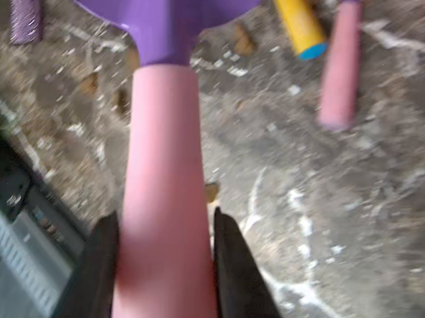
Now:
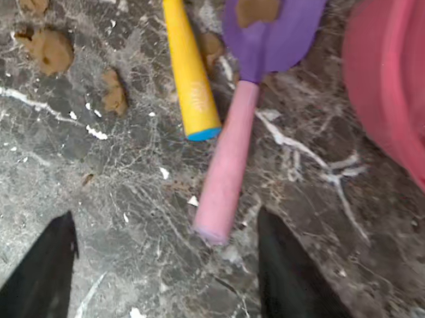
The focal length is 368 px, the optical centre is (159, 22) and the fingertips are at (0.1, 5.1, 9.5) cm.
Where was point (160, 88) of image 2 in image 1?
[276, 28]
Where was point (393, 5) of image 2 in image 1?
out of view
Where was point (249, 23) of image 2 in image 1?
out of view
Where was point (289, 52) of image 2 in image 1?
out of view
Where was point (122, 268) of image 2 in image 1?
[276, 162]
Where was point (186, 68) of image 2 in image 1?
[288, 6]
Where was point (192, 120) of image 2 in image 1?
[298, 43]
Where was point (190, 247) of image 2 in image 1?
[328, 141]
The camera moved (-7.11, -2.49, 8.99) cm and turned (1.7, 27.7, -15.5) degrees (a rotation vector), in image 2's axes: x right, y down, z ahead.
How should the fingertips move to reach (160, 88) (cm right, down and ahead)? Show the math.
Match in image 1: (276, 28)
Lens distortion: small
Corrected for the turn = (276, 28) rotated by (-1.7, -27.7, 15.5) degrees = (89, 45)
Parallax in x = 89 − 160 = -71 px
Pixels from centre = 89 − 159 = -70 px
Depth = (focal length × move right − pixels from centre × move ahead) / parallax = (368 × (-7.11) − (-70) × 8.99) / (-71) = (-2616.48 − (-629.3)) / (-71) = -1987.18 / (-71) = 28.0 cm
Right of the camera ≈ 0.1 cm
Down from the camera ≈ 4.6 cm
Offset = (right, down, depth) − fingertips = (0.1, 4.6, 28.0) − (0.1, 5.1, 9.5) = (0.0, -0.5, 18.5) cm
Between the fingers? no
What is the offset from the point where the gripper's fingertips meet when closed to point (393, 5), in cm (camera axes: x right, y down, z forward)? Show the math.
Match in image 1: out of view, so can't triangulate
Depth by eye ≈ 16.3 cm
Right of the camera = (x − centre x) × depth / focal length = (393 − 159) × 16.3 / 368 = 10.4 cm
Down from the camera = (y − centre y) × depth / focal length = (5 − 22) × 16.3 / 368 = -0.8 cm
Offset = (right, down, depth) − fingertips = (10.4, -0.8, 16.3) − (0.1, 5.1, 9.5) = (10.3, -5.9, 6.8) cm
Between the fingers? no
